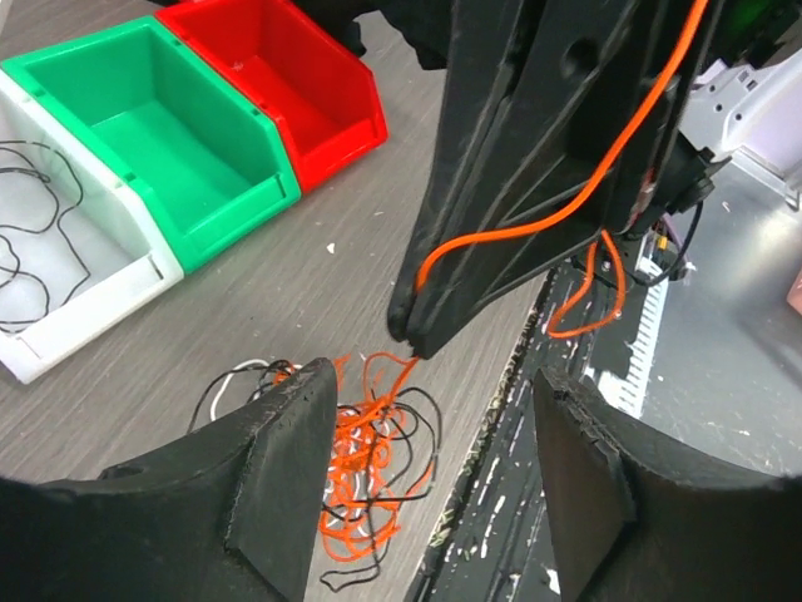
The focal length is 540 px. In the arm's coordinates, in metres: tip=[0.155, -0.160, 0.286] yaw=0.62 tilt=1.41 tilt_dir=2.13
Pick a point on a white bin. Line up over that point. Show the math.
White bin: at (98, 307)
Spot straight below the gripper: (431, 369)
Offset right in the image ≈ -0.154 m
Offset up in the image ≈ 0.118 m
Image right, in the arm's axes = (cos(yaw), sin(yaw)) = (cos(0.62), sin(0.62)) = (0.814, 0.581)
Image up, in the arm's axes = (-sin(yaw), cos(yaw)) = (-0.581, 0.814)
Move = offset right × image right + offset up × image up = -0.154 × (0.814, 0.581) + 0.118 × (-0.581, 0.814) = (-0.194, 0.007) m
New position = tip + move = (0.155, -0.160) + (-0.194, 0.007) = (-0.039, -0.153) m
Length of the move = √((-0.194)² + 0.007²) = 0.194 m
Lined up to begin with (within 0.02 m)? 0.194 ≥ 0.02, so no
